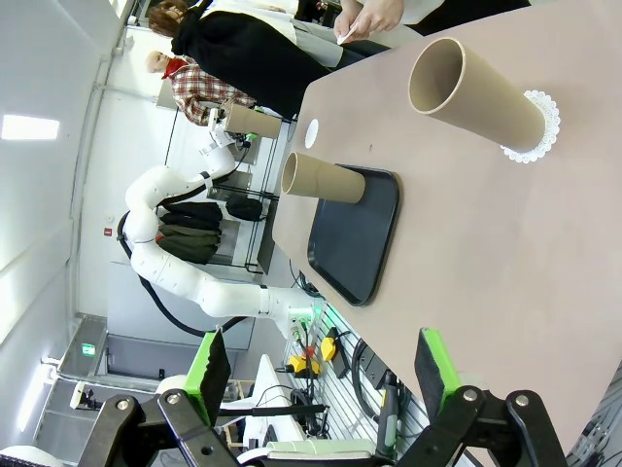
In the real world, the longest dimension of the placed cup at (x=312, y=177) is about 0.174 meters.
